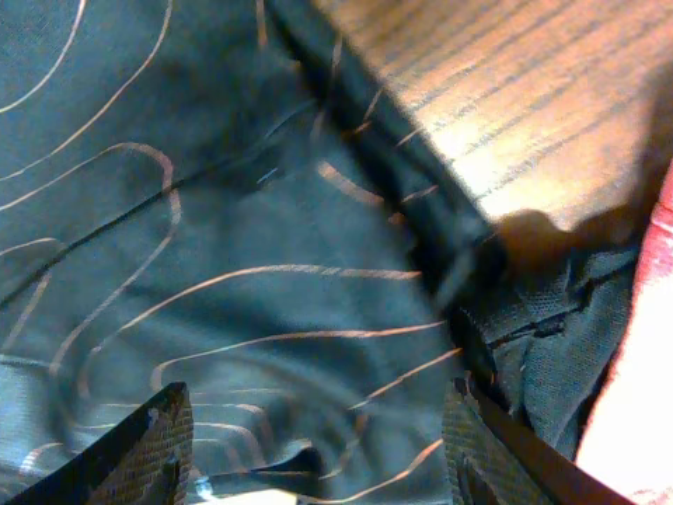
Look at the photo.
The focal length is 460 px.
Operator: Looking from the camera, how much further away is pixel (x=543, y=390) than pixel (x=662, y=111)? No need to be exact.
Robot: 3 cm
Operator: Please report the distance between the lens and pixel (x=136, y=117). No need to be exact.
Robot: 11 cm
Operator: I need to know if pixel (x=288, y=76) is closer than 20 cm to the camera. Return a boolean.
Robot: true
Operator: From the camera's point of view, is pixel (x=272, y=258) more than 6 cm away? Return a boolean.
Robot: true
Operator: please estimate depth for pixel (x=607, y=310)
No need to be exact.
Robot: 14 cm
